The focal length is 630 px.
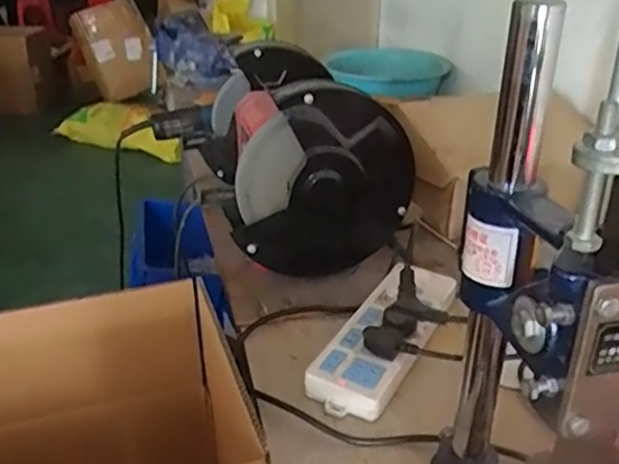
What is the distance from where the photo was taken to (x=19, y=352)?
0.717 m

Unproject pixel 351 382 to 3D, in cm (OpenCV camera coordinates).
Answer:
(3.9, 14.0, 58.7)

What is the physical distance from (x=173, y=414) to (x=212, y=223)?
1.061 feet

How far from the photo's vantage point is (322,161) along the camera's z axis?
0.708m

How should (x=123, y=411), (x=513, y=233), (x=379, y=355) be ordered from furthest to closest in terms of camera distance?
(x=123, y=411)
(x=379, y=355)
(x=513, y=233)

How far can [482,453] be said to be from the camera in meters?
0.477

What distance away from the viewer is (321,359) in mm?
617

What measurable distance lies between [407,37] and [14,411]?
1.651 m

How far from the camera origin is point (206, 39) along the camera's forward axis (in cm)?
181.6

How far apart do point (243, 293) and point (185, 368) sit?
143 mm

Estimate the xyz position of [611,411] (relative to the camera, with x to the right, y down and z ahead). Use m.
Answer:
(0.146, 0.087, 0.305)

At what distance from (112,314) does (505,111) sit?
0.537 meters

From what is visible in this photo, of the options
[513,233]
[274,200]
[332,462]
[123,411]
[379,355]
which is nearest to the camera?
[513,233]

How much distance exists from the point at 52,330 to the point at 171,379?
0.550 feet

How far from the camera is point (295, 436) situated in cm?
56.7

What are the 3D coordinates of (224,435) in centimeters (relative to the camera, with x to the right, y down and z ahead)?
(-11.5, 27.6, 85.5)

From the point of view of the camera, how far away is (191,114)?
1366mm

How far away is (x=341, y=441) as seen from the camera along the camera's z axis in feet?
1.850

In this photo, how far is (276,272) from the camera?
0.777 meters

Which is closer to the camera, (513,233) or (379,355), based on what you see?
(513,233)

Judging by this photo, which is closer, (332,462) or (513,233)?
(513,233)

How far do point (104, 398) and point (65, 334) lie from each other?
0.114 meters

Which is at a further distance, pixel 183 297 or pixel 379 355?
pixel 183 297
